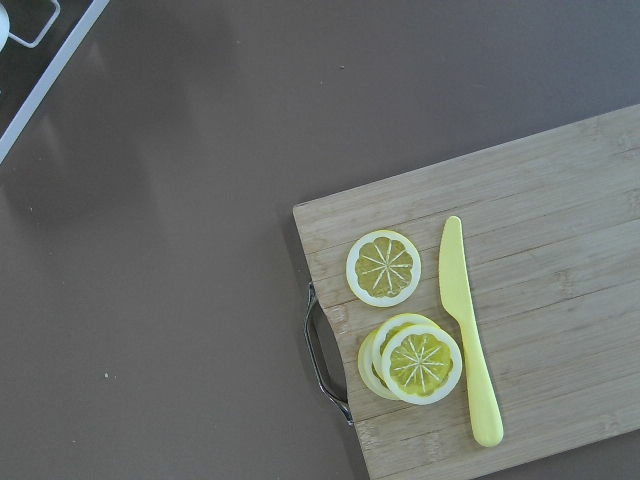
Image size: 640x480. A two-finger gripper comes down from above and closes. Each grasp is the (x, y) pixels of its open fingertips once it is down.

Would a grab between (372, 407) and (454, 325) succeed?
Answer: Yes

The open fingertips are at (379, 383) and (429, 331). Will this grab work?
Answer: No

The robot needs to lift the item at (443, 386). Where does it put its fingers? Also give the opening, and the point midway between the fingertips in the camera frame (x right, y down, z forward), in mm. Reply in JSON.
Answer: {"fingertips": [[359, 325], [456, 397]], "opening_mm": 89, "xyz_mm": [66, 90, 352]}

